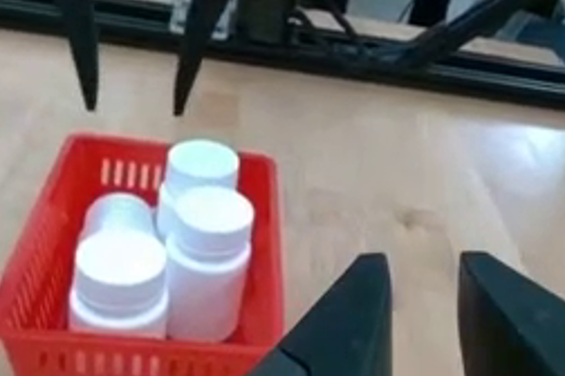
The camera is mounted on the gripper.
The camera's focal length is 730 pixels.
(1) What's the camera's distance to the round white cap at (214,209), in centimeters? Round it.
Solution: It's about 33 cm away.
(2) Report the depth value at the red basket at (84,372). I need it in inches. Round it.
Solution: 12 in from the camera.
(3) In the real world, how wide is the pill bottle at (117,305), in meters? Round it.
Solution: Something like 0.04 m.
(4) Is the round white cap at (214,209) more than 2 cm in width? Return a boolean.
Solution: True
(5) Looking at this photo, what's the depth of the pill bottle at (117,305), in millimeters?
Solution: It's roughly 290 mm from the lens.
